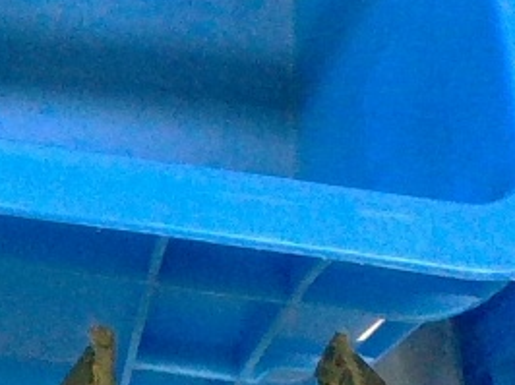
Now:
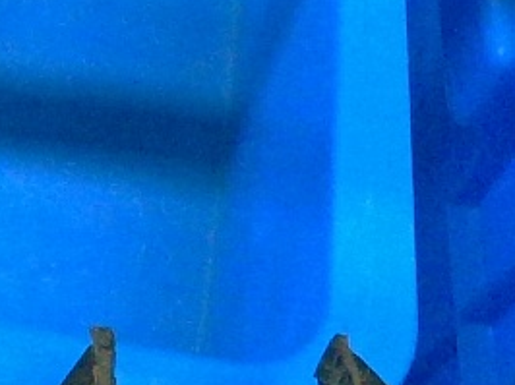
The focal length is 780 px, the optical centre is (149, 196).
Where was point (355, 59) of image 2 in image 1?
out of view
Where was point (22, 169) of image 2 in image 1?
[103, 116]
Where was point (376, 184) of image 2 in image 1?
out of view
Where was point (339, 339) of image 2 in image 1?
on the gripper
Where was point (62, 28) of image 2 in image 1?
out of view
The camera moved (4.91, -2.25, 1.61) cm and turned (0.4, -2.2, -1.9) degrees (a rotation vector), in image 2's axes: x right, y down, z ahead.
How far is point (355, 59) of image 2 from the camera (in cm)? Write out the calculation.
Same point in image 1: out of view, so can't triangulate
Depth ≈ 16.3 cm
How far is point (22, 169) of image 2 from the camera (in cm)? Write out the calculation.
Same point in image 1: (103, 116)
Lens distortion: small
With the camera's turn undone = (103, 116) rotated by (-0.4, 2.2, 1.9) degrees = (136, 121)
Disparity in x = 136 - 22 = 114 px
Pixels from centre = 136 - 149 = -13 px
Depth = (focal length * move right - pixels from centre * move ahead) / disparity = (780 * 4.91 - (-13) * 1.61) / 114 = (3829.8 - (-20.93)) / 114 = 3850.73 / 114 = 33.8 cm
